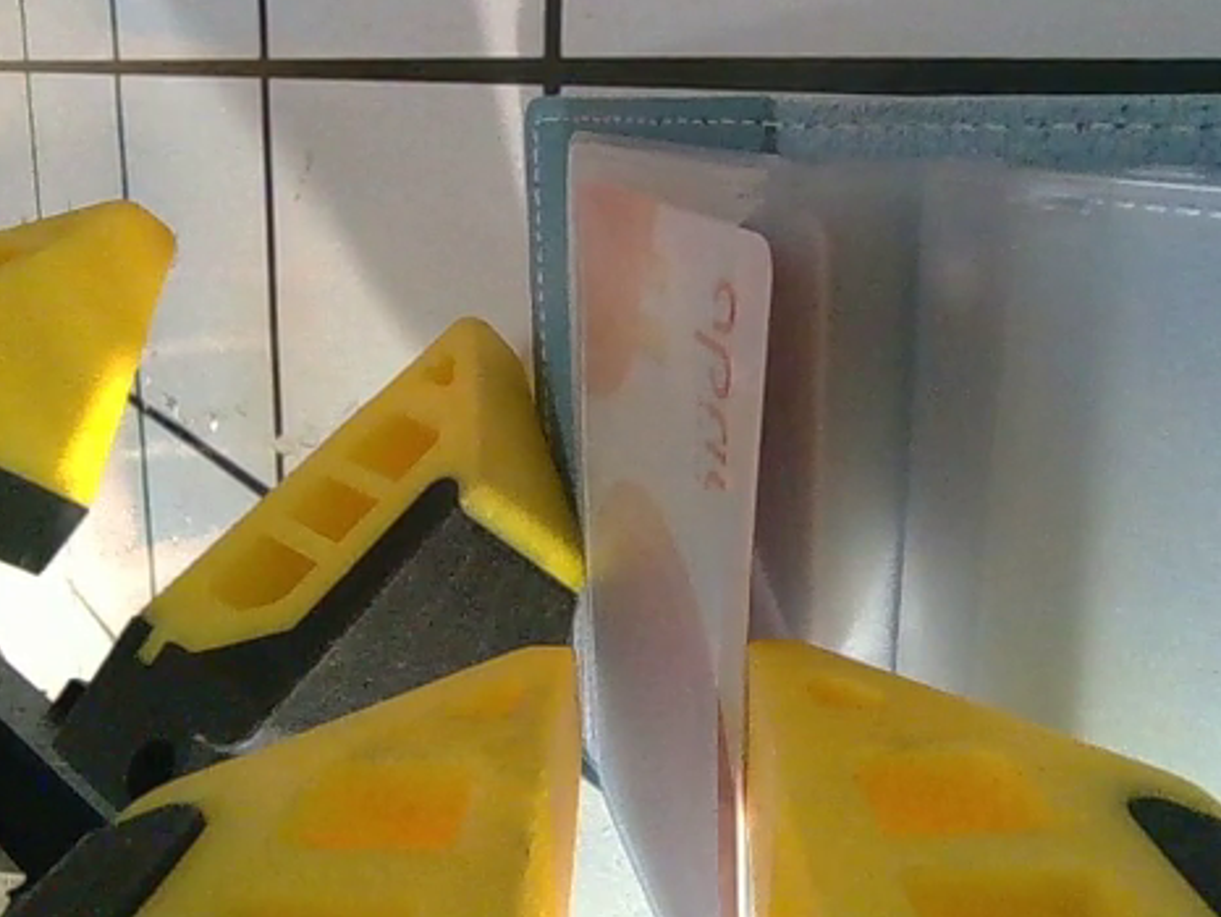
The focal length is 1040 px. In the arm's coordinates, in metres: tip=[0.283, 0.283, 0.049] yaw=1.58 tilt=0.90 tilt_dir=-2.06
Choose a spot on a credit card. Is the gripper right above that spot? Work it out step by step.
Credit card: at (674, 436)
Where the gripper would land: (805, 633)
Gap right in the image ≈ -0.011 m
Gap up in the image ≈ 0.020 m
Image right, in the arm's axes = (cos(yaw), sin(yaw)) = (cos(1.58), sin(1.58)) = (-0.009, 1.000)
Image up, in the arm's axes = (-sin(yaw), cos(yaw)) = (-1.000, -0.009)
Move = gap right · image right + gap up · image up = -0.011 · (-0.009, 1.000) + 0.020 · (-1.000, -0.009) = (-0.020, -0.011) m
Target = tip + move = (0.283, 0.283) + (-0.020, -0.011) = (0.263, 0.272) m
Distance to move = √((-0.020)² + (-0.011)²) = 0.023 m
Lined up (within 0.02 m)? 0.023 ≥ 0.02, so no
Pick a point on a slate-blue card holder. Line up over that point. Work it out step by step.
Slate-blue card holder: at (1114, 467)
Where the gripper would land: (805, 633)
Gap right in the image ≈ 0.028 m
Gap up in the image ≈ 0.021 m
Image right, in the arm's axes = (cos(yaw), sin(yaw)) = (cos(1.58), sin(1.58)) = (-0.009, 1.000)
Image up, in the arm's axes = (-sin(yaw), cos(yaw)) = (-1.000, -0.009)
Move = gap right · image right + gap up · image up = 0.028 · (-0.009, 1.000) + 0.021 · (-1.000, -0.009) = (-0.021, 0.028) m
Target = tip + move = (0.283, 0.283) + (-0.021, 0.028) = (0.262, 0.311) m
Distance to move = √((-0.021)² + 0.028²) = 0.035 m
Lined up already (within 0.02 m)? 0.035 ≥ 0.02, so no
